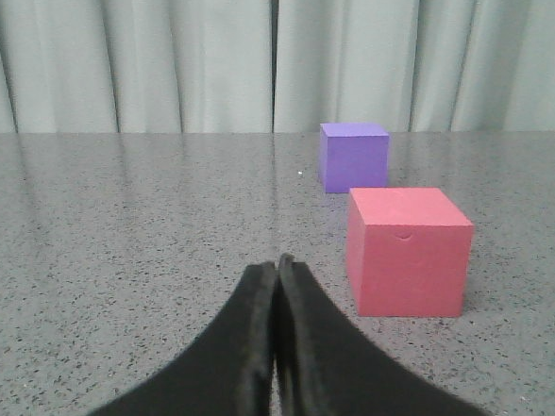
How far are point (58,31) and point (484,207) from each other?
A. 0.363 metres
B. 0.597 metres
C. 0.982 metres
B. 0.597 metres
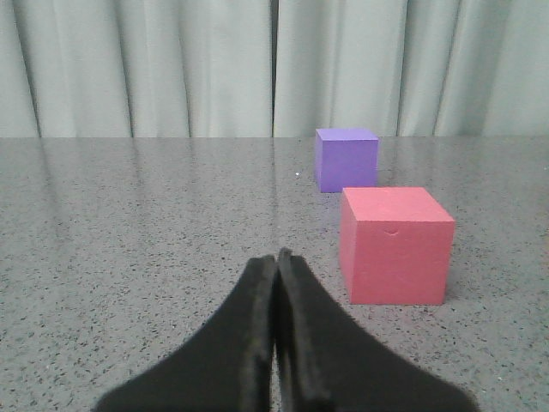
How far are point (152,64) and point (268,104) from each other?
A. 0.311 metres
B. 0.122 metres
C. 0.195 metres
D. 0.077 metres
C. 0.195 metres
